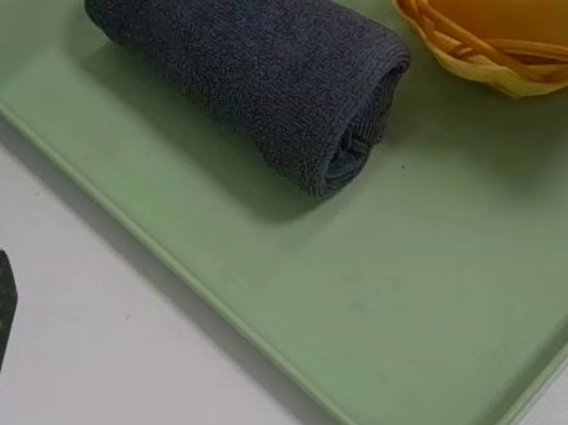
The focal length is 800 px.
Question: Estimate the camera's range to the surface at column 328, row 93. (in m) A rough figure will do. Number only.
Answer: 0.26

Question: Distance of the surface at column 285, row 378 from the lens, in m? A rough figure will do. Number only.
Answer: 0.26

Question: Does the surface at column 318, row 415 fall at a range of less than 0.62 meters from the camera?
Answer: Yes.

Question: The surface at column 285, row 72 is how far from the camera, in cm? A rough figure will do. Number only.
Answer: 26

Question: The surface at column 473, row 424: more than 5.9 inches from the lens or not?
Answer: Yes.

